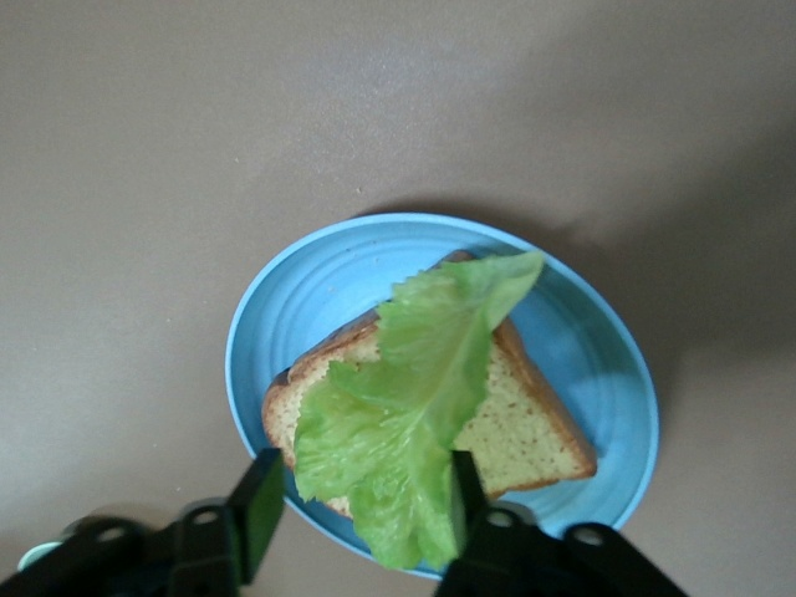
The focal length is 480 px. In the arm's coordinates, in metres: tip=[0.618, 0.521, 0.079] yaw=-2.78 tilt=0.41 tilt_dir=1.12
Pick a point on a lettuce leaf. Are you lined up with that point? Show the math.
Lettuce leaf: at (379, 422)
Where the gripper would land: (386, 440)
Error right in the picture ≈ -0.003 m
Error up in the picture ≈ 0.006 m
Picture right, in the arm's axes = (cos(yaw), sin(yaw)) = (cos(-2.78), sin(-2.78)) = (-0.935, -0.354)
Picture up, in the arm's axes = (-sin(yaw), cos(yaw)) = (0.354, -0.935)
Move = error right × picture right + error up × picture up = -0.003 × (-0.935, -0.354) + 0.006 × (0.354, -0.935) = (0.005, -0.005) m
Target = tip + move = (0.618, 0.521) + (0.005, -0.005) = (0.623, 0.516) m
Length of the move = √(0.005² + (-0.005)²) = 0.007 m
Lined up (within 0.02 m)? 0.007 < 0.02, so yes
